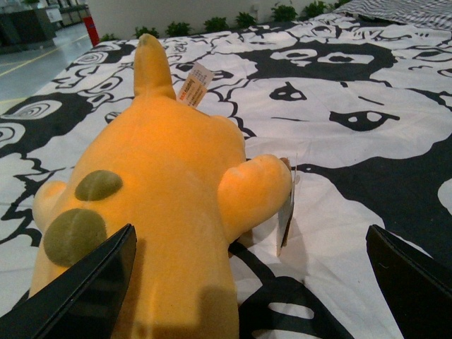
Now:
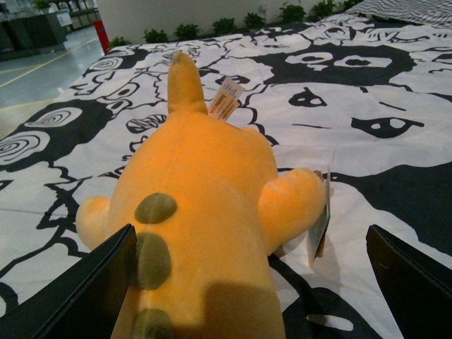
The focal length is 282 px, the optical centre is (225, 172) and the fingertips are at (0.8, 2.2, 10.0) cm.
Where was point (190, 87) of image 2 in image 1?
[156, 70]
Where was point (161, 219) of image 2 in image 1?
[101, 197]
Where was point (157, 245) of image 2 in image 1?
[89, 221]
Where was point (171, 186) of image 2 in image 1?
[121, 165]
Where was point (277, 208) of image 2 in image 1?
[237, 193]
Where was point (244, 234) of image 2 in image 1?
[197, 217]
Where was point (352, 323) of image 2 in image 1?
[313, 311]
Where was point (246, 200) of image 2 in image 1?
[203, 183]
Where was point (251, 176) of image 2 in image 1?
[212, 160]
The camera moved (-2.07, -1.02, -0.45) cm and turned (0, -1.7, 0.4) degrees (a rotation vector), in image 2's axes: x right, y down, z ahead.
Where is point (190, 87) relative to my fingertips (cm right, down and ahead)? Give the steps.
Same point in image 1: (156, 70)
Lens distortion: small
With the camera's turn undone = (156, 70) rotated by (0, 1.7, -0.4) degrees = (164, 71)
Shift in x = 164 - 190 = -26 px
Pixels from centre = 164 - 225 = -61 px
Depth = (focal length * move right - pixels from centre * move ahead) / shift = (282 * (-2.07) - (-61) * (-0.45)) / (-26) = (-583.74 - 27.45) / (-26) = -611.19 / (-26) = 23.5 cm
Right of the camera = (x - centre x) * depth / focal length = (190 - 225) * 23.5 / 282 = -2.9 cm
Down from the camera = (y - centre y) * depth / focal length = (87 - 172) * 23.5 / 282 = -7.1 cm
From the fingertips = (right, down, depth) - fingertips = (-2.9, -7.1, 23.5) - (0.8, 2.2, 10.0) = (-3.7, -9.3, 13.5) cm
Is that point where the fingertips would close? no
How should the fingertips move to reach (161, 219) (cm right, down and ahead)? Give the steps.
Same point in image 1: (101, 197)
Lens distortion: small
With the camera's turn undone = (101, 197) rotated by (0, 1.7, -0.4) degrees = (111, 198)
Shift in x = 111 - 161 = -50 px
Pixels from centre = 111 - 225 = -114 px
Depth = (focal length * move right - pixels from centre * move ahead) / shift = (282 * (-2.07) - (-114) * (-0.45)) / (-50) = (-583.74 - 51.3) / (-50) = -635.04 / (-50) = 12.7 cm
Right of the camera = (x - centre x) * depth / focal length = (161 - 225) * 12.7 / 282 = -2.9 cm
Down from the camera = (y - centre y) * depth / focal length = (219 - 172) * 12.7 / 282 = 2.1 cm
From the fingertips = (right, down, depth) - fingertips = (-2.9, 2.1, 12.7) - (0.8, 2.2, 10.0) = (-3.7, -0.1, 2.7) cm
Is that point where the fingertips would close? no
